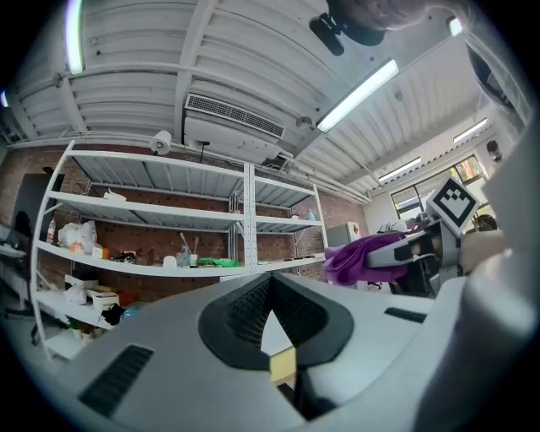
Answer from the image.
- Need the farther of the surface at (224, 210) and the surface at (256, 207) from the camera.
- the surface at (256, 207)
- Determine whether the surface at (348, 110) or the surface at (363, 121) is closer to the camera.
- the surface at (348, 110)
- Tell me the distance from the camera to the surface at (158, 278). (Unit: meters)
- 1.03m
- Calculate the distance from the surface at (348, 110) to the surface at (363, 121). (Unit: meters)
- 0.88m
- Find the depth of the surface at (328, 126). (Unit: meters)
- 1.37m
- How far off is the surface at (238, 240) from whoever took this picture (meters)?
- 1.63m
